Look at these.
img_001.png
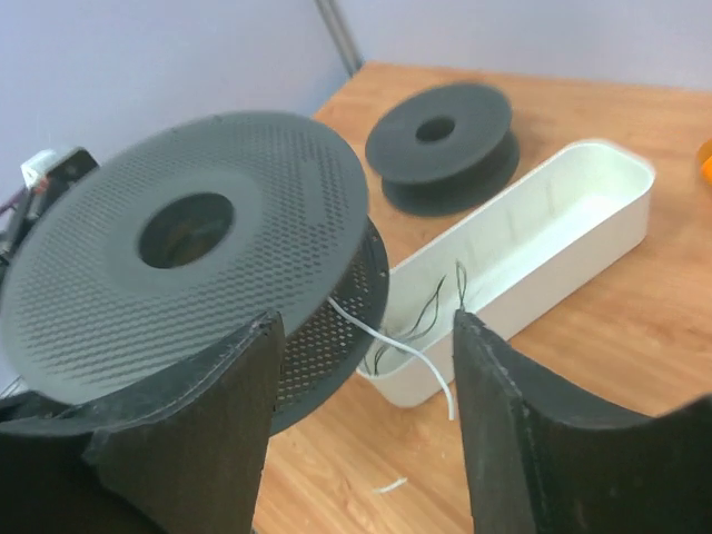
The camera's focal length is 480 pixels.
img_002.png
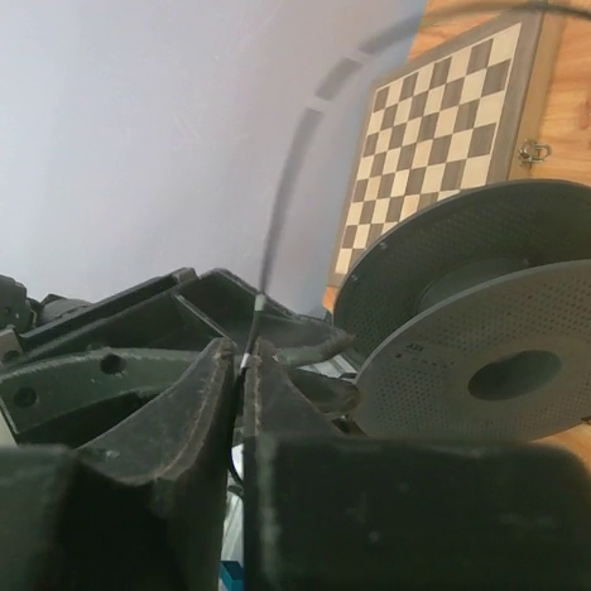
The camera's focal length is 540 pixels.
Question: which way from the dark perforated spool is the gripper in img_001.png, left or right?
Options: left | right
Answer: right

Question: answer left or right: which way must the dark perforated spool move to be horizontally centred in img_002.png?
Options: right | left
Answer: left

